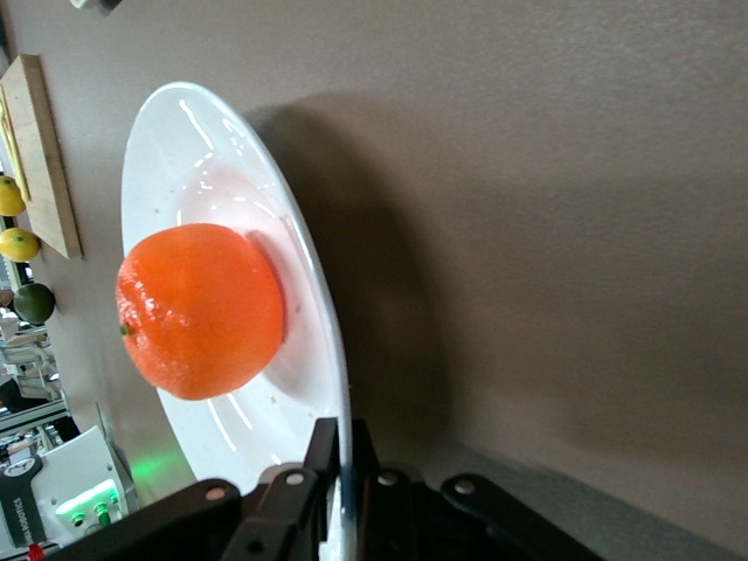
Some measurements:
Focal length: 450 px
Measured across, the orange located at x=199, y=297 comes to 6.3 cm.
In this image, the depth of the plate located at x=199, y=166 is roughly 20.9 cm.
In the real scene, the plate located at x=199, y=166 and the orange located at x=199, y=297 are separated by 7.4 cm, point to point.
